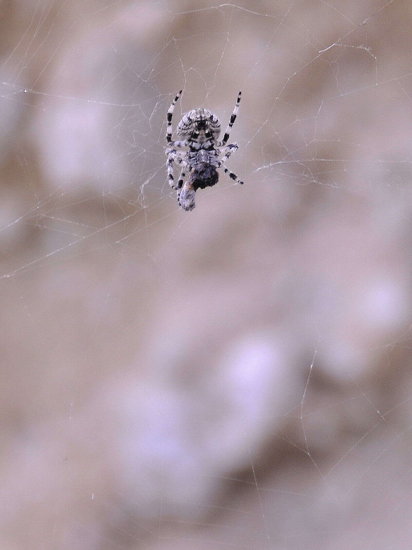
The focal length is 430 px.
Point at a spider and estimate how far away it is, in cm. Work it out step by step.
Position in the image: (198, 151)
Endpoints: (187, 209), (206, 109)
Apparent span = sqrt((206 - 187)^2 + (209 - 109)^2) = 102 px
Actual span: about 1.5 cm
Distance from the camera = focal length * actual span / apparent span = 430 * 1.5 / 102 = 6.3 cm
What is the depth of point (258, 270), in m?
0.071
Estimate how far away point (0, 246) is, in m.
0.071
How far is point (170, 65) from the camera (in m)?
0.068
